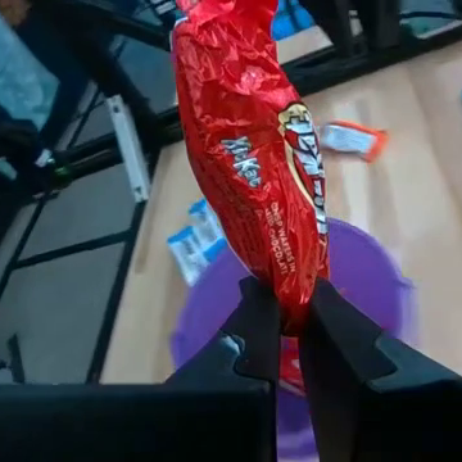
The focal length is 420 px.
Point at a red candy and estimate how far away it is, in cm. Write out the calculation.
Pixel: (257, 141)
Edge pixels: (197, 178), (317, 143)
Size in pixels = √((317 - 197)² + (178 - 143)²) = 125 px
True size ≈ 3.2 cm
Depth = focal length × true size / size in pixels = 420 × 3.2 / 125 = 10.8 cm
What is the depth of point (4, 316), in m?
2.057
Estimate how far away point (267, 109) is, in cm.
10.3
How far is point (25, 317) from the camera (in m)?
1.984
